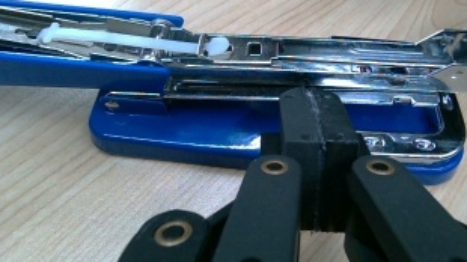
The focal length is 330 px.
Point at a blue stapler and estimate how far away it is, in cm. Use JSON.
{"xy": [190, 85], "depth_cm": 10.6}
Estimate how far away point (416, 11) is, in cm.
17.6
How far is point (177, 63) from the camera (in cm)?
10.0
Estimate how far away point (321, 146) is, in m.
0.069
